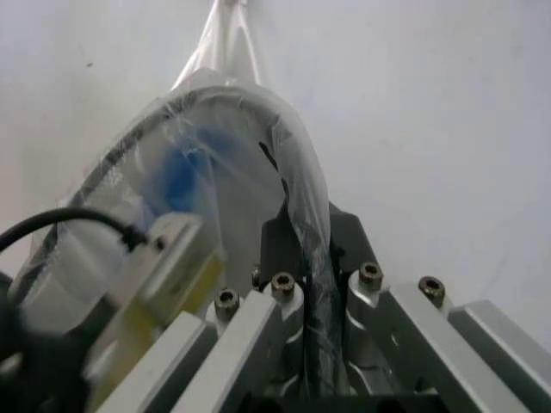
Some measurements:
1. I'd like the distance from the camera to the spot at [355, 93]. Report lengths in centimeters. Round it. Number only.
34
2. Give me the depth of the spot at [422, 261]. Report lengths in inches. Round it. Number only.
14
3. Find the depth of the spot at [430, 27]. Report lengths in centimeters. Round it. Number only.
30
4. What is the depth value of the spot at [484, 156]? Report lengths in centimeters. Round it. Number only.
31
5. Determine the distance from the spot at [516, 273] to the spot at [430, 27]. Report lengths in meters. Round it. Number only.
0.24
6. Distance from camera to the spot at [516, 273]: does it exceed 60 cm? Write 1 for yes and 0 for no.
0
